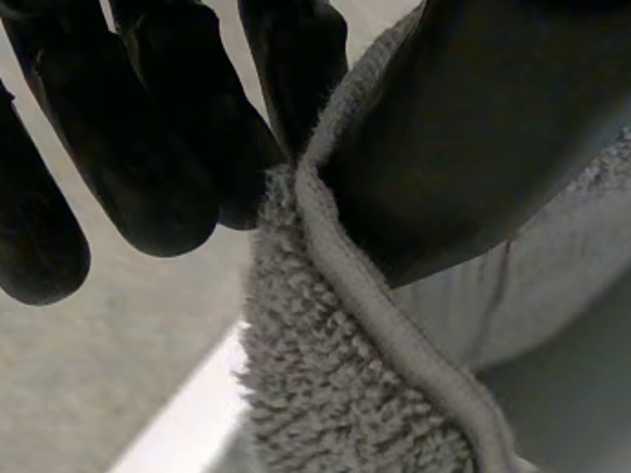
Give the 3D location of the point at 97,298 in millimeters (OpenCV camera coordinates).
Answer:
(-194, 55, 623)

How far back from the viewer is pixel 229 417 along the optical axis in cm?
51.1

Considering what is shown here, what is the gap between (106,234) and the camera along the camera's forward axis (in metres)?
0.63

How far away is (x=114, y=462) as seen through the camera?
0.62 meters

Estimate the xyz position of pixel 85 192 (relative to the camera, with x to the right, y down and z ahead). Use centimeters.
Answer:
(-20.3, -3.8, 62.1)

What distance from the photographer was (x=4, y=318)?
1.930ft

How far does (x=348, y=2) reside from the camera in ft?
2.45

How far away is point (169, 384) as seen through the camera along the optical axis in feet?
2.12

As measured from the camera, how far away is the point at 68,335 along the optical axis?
611 mm

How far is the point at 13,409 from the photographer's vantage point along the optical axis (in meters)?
0.59

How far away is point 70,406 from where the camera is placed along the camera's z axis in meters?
0.61
